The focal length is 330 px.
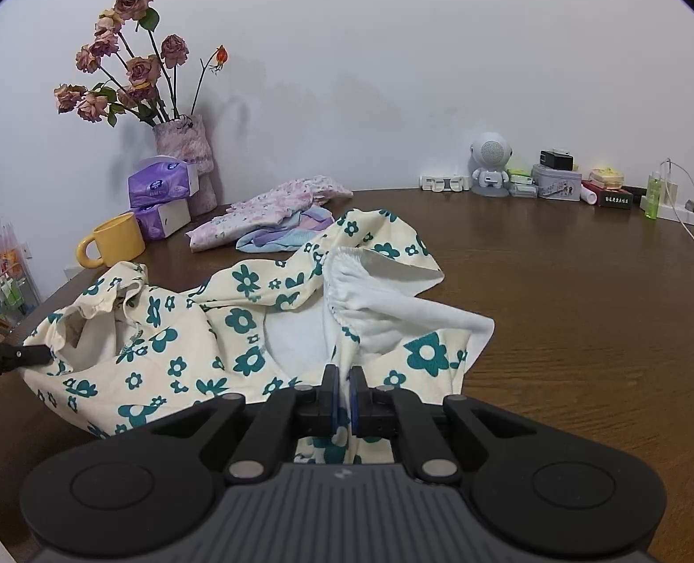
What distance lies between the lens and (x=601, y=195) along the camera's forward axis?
532 mm

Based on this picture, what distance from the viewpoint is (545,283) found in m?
0.32

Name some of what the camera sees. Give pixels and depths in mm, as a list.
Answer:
- yellow mug (115, 246): 504 mm
- brown table (566, 303): 282 mm
- pink floral garment (274, 206): 513 mm

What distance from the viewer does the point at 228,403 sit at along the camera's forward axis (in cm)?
8.4

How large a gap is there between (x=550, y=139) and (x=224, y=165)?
0.78 meters

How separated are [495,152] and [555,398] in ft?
1.75

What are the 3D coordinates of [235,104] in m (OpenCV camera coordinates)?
(-0.265, -0.424, 0.681)

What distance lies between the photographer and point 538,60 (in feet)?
1.68

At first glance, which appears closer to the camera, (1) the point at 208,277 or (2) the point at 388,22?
(1) the point at 208,277

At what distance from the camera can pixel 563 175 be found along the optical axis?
0.56m

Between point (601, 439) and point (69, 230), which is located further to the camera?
point (69, 230)

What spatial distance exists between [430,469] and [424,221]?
485 mm

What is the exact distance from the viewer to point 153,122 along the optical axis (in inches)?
24.20

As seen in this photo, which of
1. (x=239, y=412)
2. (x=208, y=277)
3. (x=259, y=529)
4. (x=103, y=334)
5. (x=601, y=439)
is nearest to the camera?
(x=259, y=529)

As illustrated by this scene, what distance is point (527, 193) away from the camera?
0.60 m

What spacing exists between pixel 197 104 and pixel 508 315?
81.8 cm

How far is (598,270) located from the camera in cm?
32.7

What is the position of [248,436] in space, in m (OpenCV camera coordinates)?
(-0.022, 0.035, 0.067)
